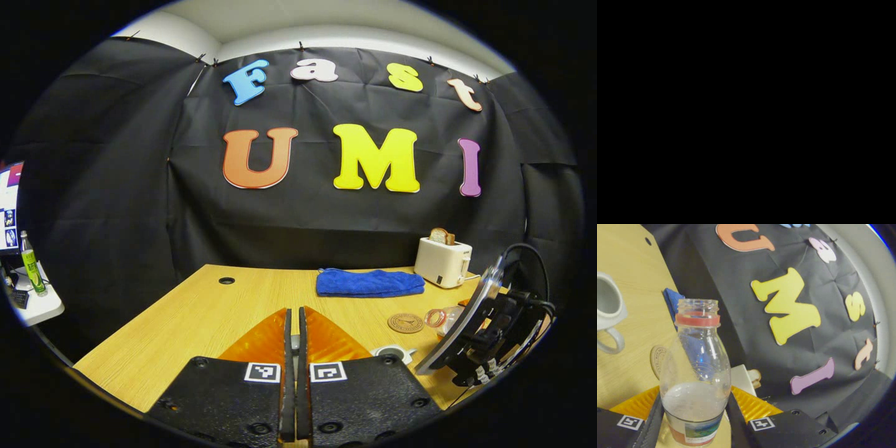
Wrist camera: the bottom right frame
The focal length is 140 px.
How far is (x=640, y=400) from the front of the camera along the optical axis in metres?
0.080

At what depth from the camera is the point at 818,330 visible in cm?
72.0

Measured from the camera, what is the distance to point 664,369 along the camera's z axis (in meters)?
0.091

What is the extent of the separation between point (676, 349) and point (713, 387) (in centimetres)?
4.3

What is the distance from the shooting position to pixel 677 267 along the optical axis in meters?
0.599

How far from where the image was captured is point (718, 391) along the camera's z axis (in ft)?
0.321

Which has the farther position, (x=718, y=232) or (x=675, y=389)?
(x=718, y=232)

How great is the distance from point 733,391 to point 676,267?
74.8 cm

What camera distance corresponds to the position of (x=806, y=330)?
70.9 centimetres

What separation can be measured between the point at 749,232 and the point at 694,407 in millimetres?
976

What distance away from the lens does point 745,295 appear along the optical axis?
2.145 ft

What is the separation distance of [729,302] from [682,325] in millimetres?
573

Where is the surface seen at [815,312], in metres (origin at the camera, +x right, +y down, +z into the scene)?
(0.401, -0.134, 0.719)

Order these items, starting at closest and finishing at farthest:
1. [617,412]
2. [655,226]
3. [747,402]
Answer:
[617,412] < [747,402] < [655,226]

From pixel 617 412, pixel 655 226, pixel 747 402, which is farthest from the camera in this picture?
pixel 655 226

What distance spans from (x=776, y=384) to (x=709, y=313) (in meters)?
0.702

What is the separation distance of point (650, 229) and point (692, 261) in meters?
0.526

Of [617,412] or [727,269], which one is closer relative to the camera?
[617,412]

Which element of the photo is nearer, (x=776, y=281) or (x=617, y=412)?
(x=617, y=412)

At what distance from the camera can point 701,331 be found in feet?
0.311

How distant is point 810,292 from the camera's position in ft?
2.354

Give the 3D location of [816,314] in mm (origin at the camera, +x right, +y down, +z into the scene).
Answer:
(406, -118, 720)

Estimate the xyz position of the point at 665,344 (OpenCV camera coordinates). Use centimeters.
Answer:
(-18.4, 2.7, 28.6)
